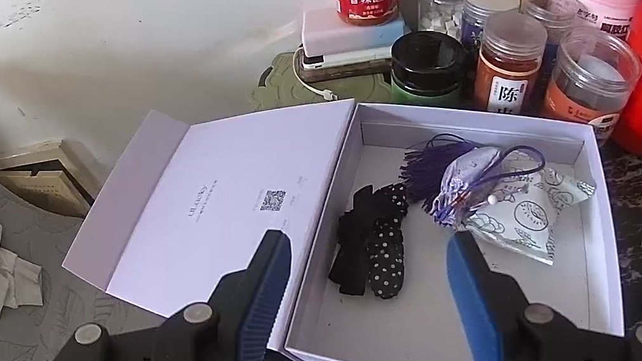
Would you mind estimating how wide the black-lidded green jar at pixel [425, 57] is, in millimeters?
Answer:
69 millimeters
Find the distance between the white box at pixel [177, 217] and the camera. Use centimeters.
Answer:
33.3 centimeters
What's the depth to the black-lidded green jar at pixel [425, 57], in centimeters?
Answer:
37.0 centimeters
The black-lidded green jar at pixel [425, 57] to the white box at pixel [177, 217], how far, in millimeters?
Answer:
286 millimeters
